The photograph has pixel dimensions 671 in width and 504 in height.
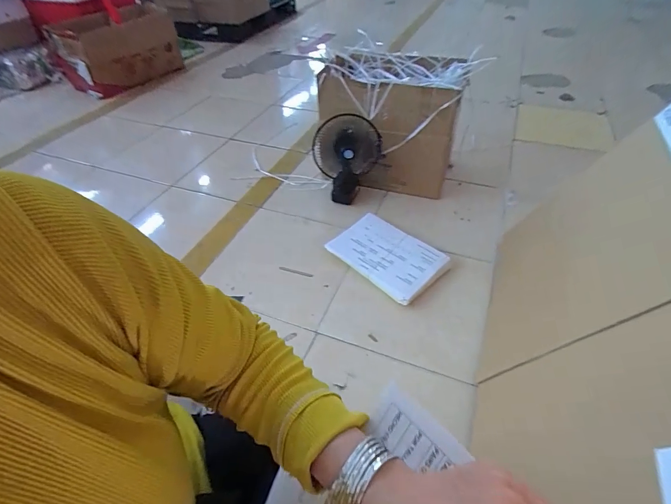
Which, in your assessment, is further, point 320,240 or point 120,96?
point 120,96

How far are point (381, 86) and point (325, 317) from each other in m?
0.708

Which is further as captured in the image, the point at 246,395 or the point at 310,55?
the point at 310,55

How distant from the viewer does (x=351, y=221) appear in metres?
1.203

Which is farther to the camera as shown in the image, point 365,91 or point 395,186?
point 395,186

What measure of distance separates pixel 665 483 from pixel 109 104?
9.404ft

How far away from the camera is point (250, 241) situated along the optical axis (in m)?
1.195

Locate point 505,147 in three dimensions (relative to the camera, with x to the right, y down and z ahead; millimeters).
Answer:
(736, -453, 1554)

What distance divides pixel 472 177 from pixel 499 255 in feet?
1.585

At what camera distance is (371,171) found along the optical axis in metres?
1.303

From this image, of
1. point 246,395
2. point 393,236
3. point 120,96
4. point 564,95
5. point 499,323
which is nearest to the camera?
point 246,395

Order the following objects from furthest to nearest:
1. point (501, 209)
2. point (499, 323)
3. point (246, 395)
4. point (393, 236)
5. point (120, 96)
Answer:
point (120, 96)
point (501, 209)
point (393, 236)
point (499, 323)
point (246, 395)

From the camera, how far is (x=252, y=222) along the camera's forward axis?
1.286 meters

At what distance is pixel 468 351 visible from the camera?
884 mm

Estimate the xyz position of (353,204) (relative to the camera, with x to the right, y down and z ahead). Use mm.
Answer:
(65, -170, 1300)

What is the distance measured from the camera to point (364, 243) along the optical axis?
1097 mm

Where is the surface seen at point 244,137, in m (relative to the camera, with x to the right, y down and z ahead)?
(-0.450, -0.568, 1.789)

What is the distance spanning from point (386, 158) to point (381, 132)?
4.01 inches

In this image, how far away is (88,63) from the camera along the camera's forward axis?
7.297 feet

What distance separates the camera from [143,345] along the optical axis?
0.657 feet

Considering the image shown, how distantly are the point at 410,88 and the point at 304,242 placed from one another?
22.10 inches

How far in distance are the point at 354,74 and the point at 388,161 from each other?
1.103 ft

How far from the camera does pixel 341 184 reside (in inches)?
51.14
